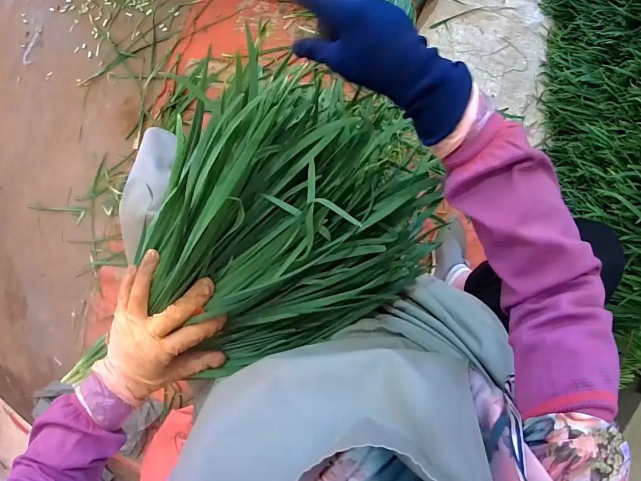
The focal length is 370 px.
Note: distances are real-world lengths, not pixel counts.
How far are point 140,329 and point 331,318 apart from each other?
7.58 inches

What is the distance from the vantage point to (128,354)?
304 millimetres

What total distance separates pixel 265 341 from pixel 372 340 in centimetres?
11.1

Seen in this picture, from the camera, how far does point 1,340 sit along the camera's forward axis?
0.937 m

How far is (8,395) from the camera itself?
0.933 metres

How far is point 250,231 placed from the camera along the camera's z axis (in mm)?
322

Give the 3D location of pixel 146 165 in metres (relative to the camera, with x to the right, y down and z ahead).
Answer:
(-0.209, -0.093, 0.404)

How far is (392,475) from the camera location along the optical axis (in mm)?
204

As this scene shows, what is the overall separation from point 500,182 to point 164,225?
11.74 inches

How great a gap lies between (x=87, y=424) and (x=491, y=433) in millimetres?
352

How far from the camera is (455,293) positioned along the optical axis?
45.4 cm

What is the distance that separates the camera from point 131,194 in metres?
0.375

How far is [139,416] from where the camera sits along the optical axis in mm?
856

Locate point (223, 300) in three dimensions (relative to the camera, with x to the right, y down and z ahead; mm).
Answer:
(-87, 55, 321)

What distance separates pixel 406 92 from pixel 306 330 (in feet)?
0.822

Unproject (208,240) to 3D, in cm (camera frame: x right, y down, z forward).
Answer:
(-9.4, 0.0, 30.2)

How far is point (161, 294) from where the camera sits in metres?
0.317
